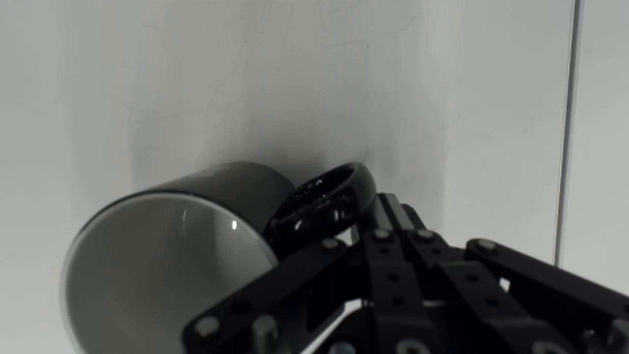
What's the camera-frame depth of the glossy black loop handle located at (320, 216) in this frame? Depth: 14.2 centimetres.
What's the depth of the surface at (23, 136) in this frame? Depth: 22.2 centimetres.
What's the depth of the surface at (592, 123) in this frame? Depth: 19.4 centimetres.
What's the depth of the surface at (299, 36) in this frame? Depth: 20.0 centimetres.
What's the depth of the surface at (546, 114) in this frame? Depth: 19.5 centimetres.
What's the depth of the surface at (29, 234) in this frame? Depth: 23.0 centimetres.
